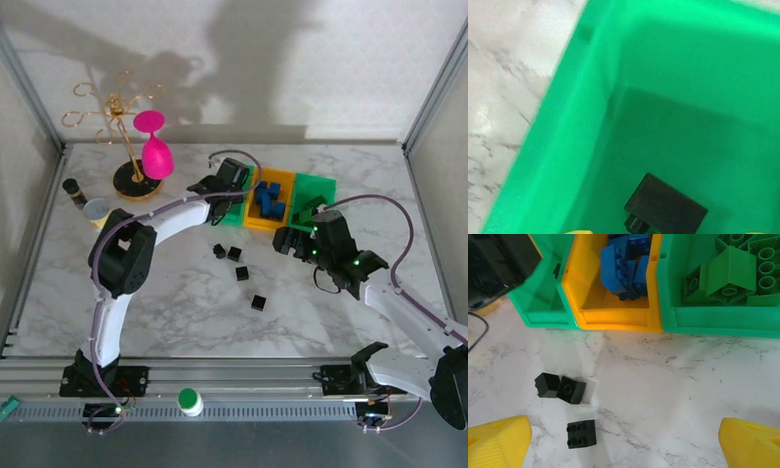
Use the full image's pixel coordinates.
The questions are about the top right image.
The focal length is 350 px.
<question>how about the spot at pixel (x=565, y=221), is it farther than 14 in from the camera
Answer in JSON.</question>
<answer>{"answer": false}</answer>
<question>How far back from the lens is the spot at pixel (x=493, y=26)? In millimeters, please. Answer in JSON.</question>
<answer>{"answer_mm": 228}</answer>
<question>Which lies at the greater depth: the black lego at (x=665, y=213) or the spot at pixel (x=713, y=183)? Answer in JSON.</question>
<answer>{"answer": "spot at pixel (x=713, y=183)"}</answer>
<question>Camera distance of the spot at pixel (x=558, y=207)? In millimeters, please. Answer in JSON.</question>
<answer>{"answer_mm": 137}</answer>
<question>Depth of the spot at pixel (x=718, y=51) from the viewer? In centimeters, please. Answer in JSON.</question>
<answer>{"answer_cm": 14.8}</answer>
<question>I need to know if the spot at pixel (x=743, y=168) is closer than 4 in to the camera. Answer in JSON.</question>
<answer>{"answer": false}</answer>
